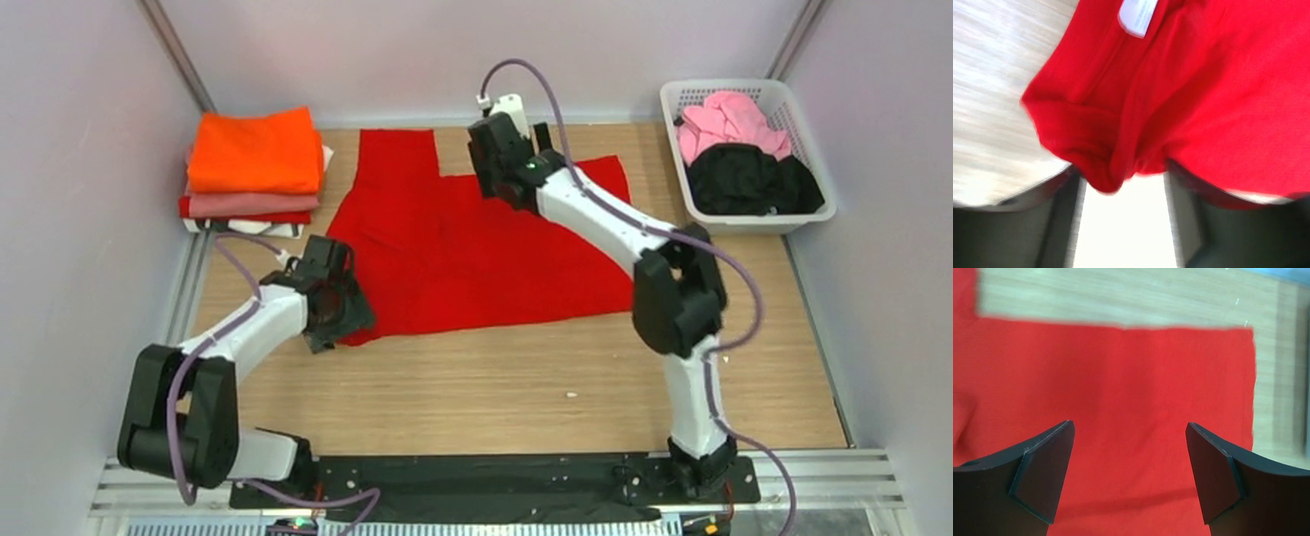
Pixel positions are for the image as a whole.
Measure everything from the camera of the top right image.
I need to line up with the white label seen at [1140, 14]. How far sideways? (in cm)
right by 0.8

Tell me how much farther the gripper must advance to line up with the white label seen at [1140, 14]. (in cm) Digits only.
3.5

